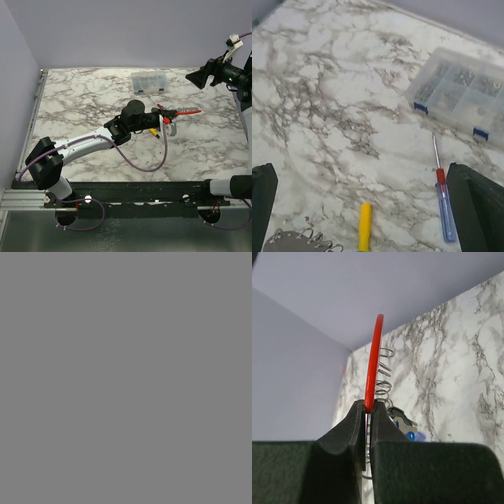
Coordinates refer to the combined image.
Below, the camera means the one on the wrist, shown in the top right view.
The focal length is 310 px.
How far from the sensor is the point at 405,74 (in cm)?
66.6

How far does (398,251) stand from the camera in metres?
0.498

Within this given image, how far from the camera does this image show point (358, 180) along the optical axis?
1.881 ft

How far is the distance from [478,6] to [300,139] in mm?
444

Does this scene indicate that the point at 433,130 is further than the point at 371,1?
No

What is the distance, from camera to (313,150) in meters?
0.627

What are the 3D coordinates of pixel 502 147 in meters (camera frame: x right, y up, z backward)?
(0.217, -0.038, -0.541)

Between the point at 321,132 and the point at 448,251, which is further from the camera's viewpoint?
the point at 321,132

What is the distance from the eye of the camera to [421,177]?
1.799ft

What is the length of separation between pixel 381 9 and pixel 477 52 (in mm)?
275

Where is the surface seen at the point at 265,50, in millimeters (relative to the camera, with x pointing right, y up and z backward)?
(-297, 199, -813)

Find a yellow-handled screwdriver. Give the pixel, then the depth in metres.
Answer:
[366,227], 0.514 metres

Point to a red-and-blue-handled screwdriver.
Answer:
(444,207)

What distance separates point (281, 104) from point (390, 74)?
25.7 centimetres

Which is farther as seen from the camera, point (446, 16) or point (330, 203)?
point (446, 16)

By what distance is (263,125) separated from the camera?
0.691 metres

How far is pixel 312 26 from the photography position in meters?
0.814

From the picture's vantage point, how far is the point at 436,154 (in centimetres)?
56.1

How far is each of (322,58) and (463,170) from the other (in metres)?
0.667
